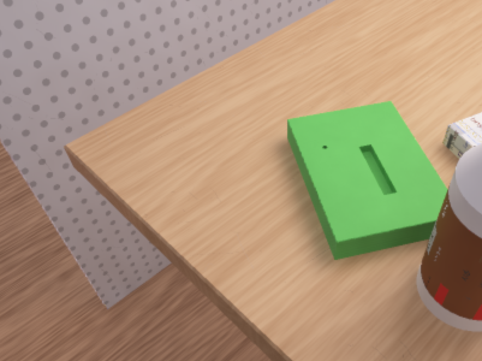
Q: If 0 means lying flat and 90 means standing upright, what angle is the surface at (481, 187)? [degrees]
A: Approximately 56 degrees
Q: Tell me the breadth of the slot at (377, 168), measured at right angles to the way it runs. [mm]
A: Approximately 11 mm
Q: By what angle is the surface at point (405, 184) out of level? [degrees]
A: Approximately 0 degrees
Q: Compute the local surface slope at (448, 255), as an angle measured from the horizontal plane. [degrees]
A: Approximately 90 degrees
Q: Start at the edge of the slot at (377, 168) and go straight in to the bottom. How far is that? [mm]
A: Approximately 7 mm
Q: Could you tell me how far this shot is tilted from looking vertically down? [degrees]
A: Approximately 44 degrees
